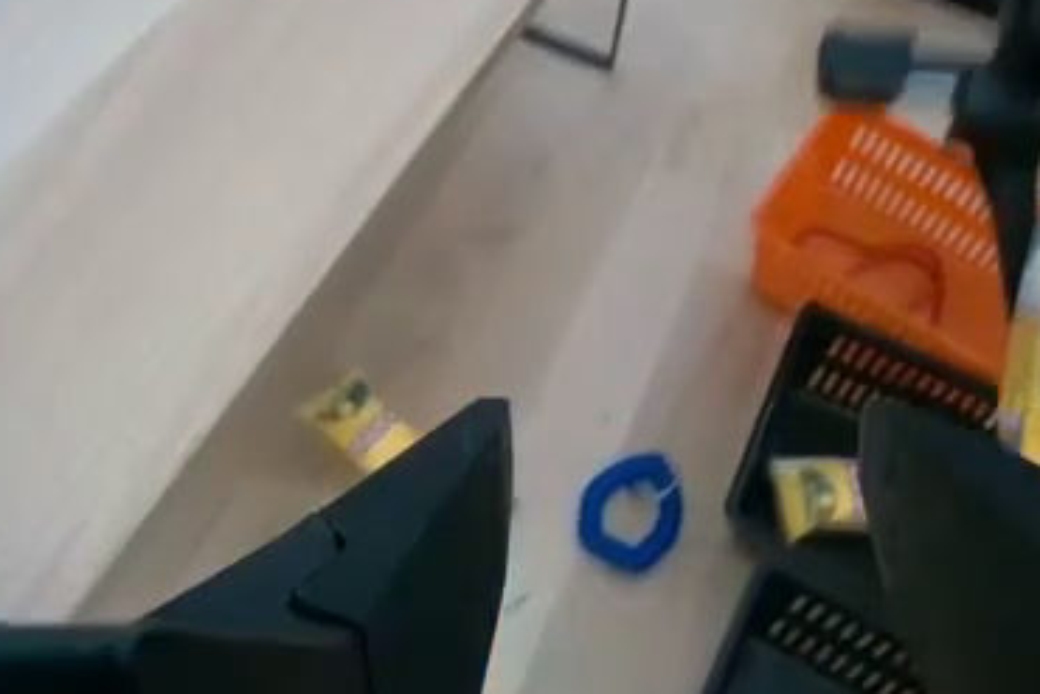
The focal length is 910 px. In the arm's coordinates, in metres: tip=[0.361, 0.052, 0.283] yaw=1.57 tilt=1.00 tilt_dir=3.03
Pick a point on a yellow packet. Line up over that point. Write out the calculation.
Yellow packet: pixel (813, 481)
Where the gripper would land: (551, 685)
Offset right in the picture ≈ 0.123 m
Offset up in the picture ≈ 0.110 m
Picture right, in the arm's axes = (cos(yaw), sin(yaw)) = (cos(1.57), sin(1.57)) = (0.001, 1.000)
Picture up, in the arm's axes = (-sin(yaw), cos(yaw)) = (-1.000, 0.001)
Move = offset right * picture right + offset up * picture up = 0.123 * (0.001, 1.000) + 0.110 * (-1.000, 0.001) = (-0.110, 0.123) m
Target = tip + move = (0.361, 0.052) + (-0.110, 0.123) = (0.251, 0.175) m
Distance to move = sqrt((-0.110)^2 + 0.123^2) = 0.165 m
Lined up already (within 0.02 m)? 0.165 >= 0.02, so no
